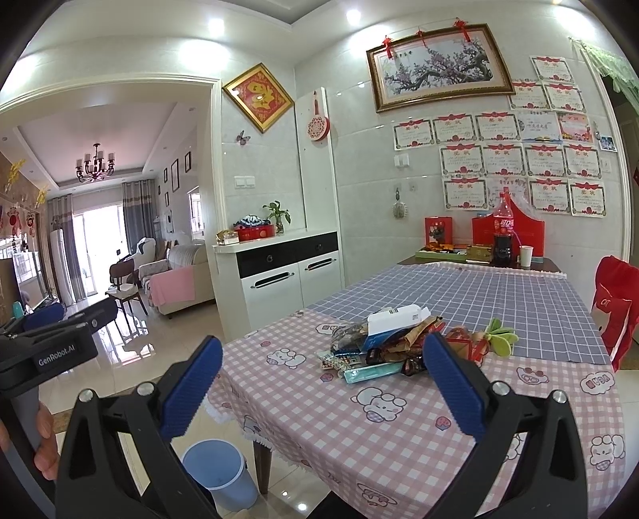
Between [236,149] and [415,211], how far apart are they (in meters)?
1.319

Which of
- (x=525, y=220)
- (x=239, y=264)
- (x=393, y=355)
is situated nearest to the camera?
(x=393, y=355)

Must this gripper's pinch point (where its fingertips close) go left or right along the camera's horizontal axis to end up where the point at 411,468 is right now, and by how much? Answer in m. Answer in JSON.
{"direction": "right", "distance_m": 0.101}

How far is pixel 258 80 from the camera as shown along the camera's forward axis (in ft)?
5.135

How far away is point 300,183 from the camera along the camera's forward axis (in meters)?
2.041

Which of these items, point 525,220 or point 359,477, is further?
point 525,220

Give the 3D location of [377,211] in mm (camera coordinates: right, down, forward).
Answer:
(393, -396, 1681)

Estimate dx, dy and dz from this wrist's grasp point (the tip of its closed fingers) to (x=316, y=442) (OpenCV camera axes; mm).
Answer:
(-7, 190, 129)

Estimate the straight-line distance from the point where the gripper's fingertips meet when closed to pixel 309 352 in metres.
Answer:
0.387

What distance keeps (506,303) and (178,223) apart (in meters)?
4.589

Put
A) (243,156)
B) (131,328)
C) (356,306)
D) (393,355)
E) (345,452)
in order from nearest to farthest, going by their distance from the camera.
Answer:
(345,452) → (393,355) → (356,306) → (243,156) → (131,328)

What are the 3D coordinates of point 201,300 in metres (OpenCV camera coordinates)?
(-1.525, 0.415, 2.857)

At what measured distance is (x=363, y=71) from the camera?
141.5cm

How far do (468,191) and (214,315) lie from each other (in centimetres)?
276.5

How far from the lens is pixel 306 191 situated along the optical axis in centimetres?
203.0

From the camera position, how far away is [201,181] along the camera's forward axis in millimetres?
1595

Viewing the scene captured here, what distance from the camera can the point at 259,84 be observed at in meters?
1.581

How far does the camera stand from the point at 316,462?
10.09 inches

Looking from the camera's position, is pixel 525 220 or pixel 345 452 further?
pixel 525 220

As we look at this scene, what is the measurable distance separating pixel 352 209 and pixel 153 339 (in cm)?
231.9

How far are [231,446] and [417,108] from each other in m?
2.027

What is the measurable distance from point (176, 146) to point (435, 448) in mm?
4751

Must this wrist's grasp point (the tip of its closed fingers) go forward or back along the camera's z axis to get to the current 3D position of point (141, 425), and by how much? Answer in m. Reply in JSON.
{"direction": "back", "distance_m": 0.083}

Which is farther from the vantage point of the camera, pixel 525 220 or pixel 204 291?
pixel 204 291

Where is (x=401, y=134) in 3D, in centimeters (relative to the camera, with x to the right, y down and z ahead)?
(53.4, -88.4, 140.2)

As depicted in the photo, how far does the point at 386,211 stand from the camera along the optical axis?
5.353 ft

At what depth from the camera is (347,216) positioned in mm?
1864
